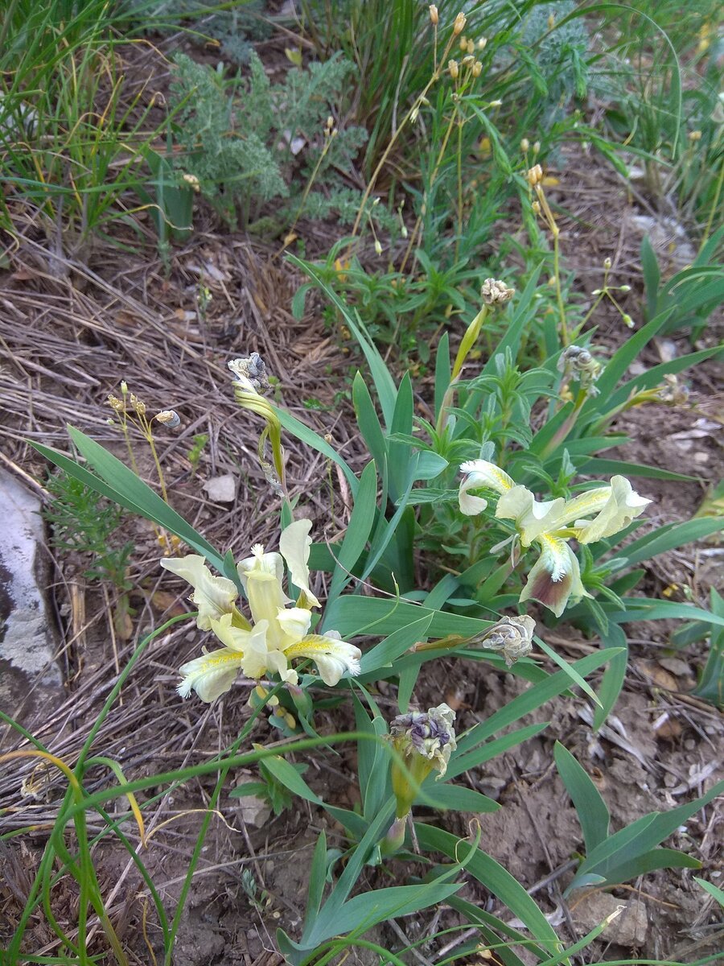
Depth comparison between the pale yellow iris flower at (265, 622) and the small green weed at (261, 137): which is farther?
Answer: the small green weed
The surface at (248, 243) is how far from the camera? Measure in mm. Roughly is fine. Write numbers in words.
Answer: four hundred fifty-one millimetres
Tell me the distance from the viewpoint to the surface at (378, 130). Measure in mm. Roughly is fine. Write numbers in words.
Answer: four hundred seventy-seven millimetres
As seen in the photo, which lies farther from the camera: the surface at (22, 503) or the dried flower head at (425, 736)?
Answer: the surface at (22, 503)
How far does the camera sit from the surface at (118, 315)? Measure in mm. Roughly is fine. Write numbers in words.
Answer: four hundred seven millimetres
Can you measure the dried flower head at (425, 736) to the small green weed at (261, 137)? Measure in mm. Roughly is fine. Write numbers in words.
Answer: three hundred forty-four millimetres
